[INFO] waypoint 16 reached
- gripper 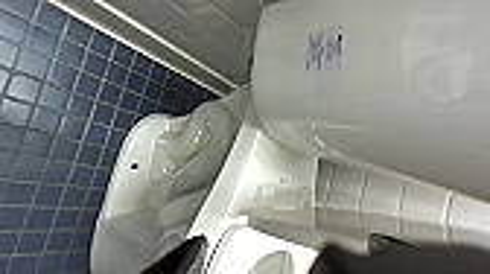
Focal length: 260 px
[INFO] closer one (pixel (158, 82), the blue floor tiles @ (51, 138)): blue floor tiles @ (51, 138)
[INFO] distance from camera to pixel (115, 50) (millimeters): 612
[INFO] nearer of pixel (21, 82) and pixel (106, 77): pixel (21, 82)
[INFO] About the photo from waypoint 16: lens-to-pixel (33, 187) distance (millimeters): 534
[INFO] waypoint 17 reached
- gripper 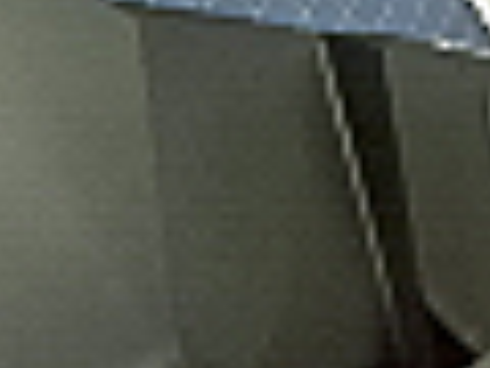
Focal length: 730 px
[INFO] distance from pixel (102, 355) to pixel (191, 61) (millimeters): 200
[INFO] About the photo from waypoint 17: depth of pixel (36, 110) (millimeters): 339
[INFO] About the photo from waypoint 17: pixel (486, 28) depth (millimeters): 1124
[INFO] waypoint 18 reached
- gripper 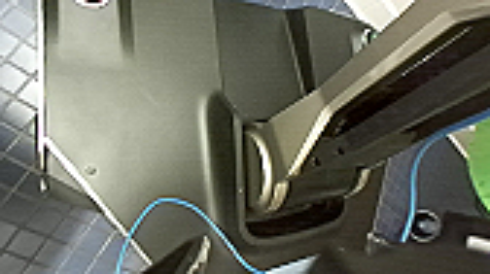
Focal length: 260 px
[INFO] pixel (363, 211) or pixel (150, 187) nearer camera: pixel (150, 187)
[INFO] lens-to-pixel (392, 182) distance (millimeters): 1116
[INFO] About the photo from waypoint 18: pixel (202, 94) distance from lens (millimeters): 375
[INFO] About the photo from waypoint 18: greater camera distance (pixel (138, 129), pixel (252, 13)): pixel (252, 13)
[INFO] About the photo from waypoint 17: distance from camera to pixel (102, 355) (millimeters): 329
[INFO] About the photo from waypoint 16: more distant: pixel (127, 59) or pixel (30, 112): pixel (127, 59)
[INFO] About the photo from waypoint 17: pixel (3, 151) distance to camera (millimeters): 325
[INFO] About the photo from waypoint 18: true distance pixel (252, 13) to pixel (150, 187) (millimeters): 379
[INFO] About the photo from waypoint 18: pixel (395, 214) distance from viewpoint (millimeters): 1131
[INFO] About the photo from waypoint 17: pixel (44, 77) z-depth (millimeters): 345
